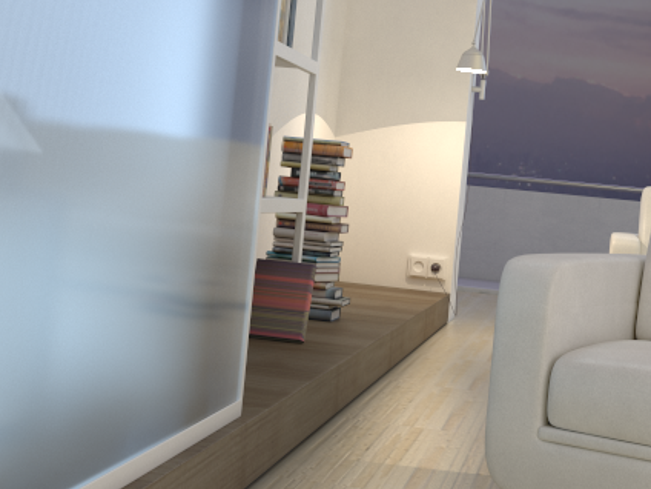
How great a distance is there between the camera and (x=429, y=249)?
7.37 meters

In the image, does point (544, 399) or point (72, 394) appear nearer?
point (72, 394)

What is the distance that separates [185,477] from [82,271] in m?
0.68

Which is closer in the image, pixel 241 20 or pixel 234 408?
pixel 241 20

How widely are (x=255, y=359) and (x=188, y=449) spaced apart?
1.37 meters

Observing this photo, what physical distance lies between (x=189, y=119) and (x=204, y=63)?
124mm

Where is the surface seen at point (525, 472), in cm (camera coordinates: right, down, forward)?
(44, 50, 302)

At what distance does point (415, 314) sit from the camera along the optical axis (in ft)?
19.4

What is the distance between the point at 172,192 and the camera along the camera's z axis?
238cm

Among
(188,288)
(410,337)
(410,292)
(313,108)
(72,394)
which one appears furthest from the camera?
(410,292)

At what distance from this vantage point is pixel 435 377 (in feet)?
17.1

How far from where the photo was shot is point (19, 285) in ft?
5.82

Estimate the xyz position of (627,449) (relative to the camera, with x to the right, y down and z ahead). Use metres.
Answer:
(0.63, 0.43, 2.91)

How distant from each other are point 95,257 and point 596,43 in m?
14.4

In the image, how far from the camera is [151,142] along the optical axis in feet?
7.33

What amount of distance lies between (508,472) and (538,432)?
0.37 ft

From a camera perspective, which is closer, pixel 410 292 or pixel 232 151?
pixel 232 151

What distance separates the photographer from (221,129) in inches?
104

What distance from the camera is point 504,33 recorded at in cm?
1515

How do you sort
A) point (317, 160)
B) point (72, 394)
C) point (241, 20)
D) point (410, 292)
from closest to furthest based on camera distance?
point (72, 394)
point (241, 20)
point (317, 160)
point (410, 292)

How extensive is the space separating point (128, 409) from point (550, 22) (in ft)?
45.2

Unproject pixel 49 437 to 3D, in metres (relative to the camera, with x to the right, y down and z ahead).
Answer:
(-0.39, 0.27, 1.94)

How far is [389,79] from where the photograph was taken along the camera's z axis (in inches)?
291
